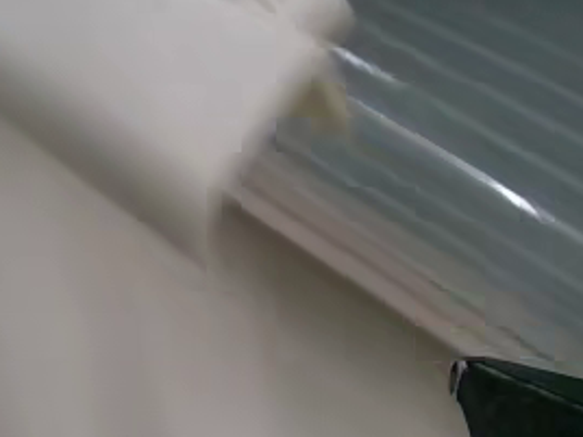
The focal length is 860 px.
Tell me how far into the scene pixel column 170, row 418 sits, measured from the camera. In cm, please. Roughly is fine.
21
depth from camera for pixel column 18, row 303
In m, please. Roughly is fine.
0.23
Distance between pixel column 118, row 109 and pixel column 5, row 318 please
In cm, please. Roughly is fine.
14
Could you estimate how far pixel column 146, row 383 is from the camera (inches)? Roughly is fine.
9
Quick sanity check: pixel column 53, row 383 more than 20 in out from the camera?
No
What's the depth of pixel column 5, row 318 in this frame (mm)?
231
